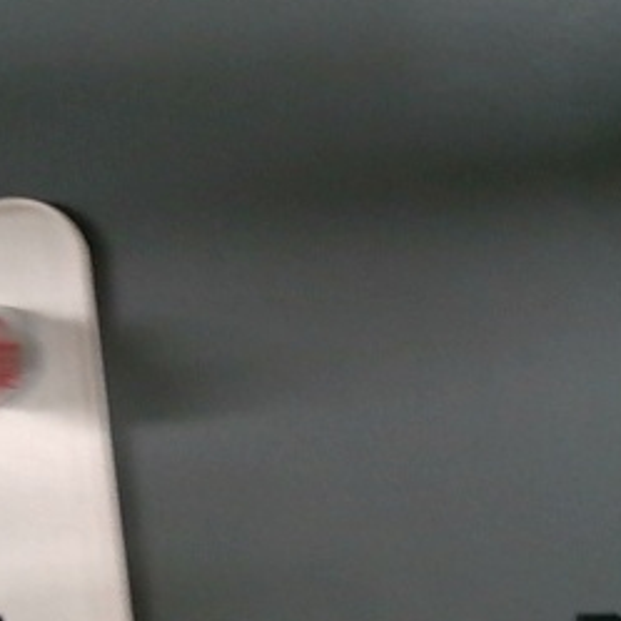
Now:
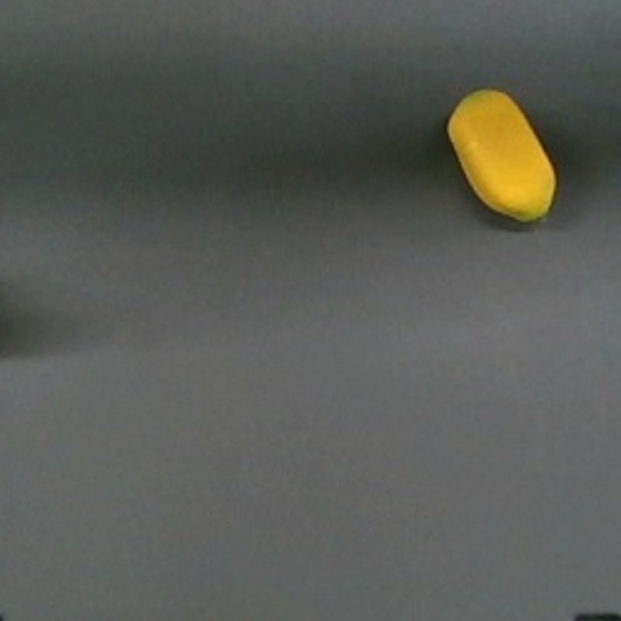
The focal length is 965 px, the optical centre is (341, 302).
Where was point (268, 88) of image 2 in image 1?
[466, 74]
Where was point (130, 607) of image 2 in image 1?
out of view
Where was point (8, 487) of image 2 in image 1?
[179, 575]
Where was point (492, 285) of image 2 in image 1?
out of view
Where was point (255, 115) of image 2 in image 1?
[453, 109]
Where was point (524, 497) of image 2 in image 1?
out of view
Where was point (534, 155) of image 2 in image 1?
out of view
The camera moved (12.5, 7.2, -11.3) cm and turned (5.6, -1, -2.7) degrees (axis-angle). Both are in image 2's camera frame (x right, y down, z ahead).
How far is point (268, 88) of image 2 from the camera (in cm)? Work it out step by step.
Same point in image 1: (466, 74)
Lens distortion: small
Corrected for the turn = (466, 74) rotated by (-5.6, 1, 2.7) degrees = (489, 178)
Disparity in x = 489 - 268 = 221 px
Pixels from centre = 489 - 341 = 148 px
Depth = (focal length * move right - pixels from centre * move ahead) / disparity = (965 * 12.5 - 148 * (-11.3)) / 221 = (12062.5 - (-1672.4)) / 221 = 13734.9 / 221 = 62.1 cm
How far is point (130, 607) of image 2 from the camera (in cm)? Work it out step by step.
Same point in image 1: out of view, so can't triangulate
Depth by eye: about 59.9 cm
